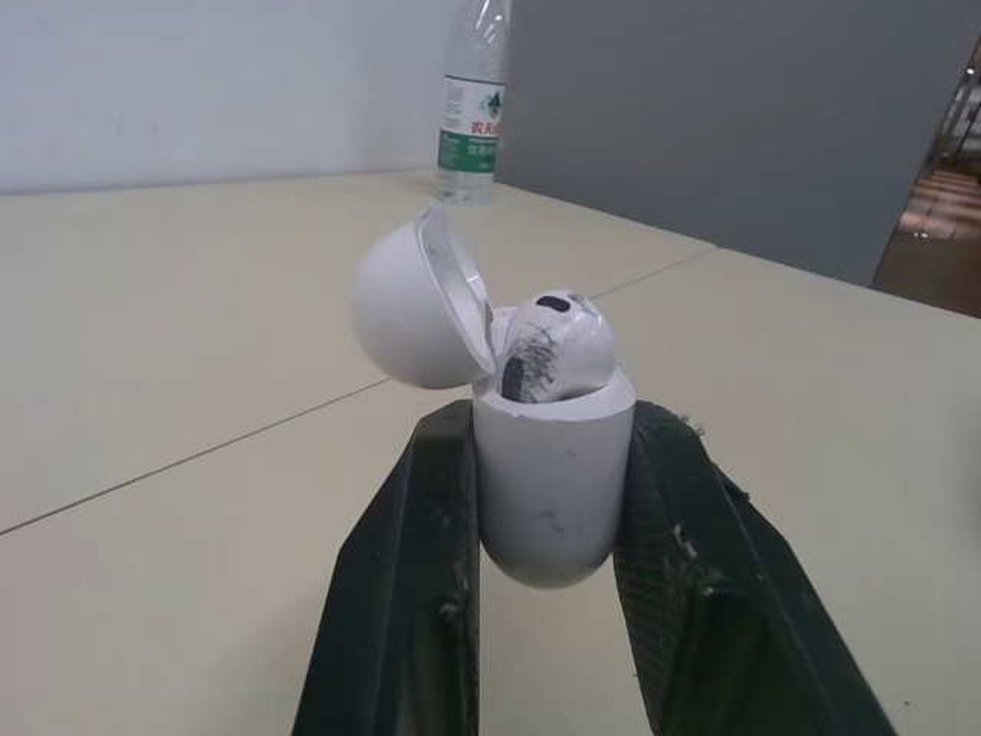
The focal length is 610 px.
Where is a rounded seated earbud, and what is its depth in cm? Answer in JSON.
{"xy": [557, 356], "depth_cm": 7.0}
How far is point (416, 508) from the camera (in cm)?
6.4
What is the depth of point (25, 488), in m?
0.204
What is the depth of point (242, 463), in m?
0.229
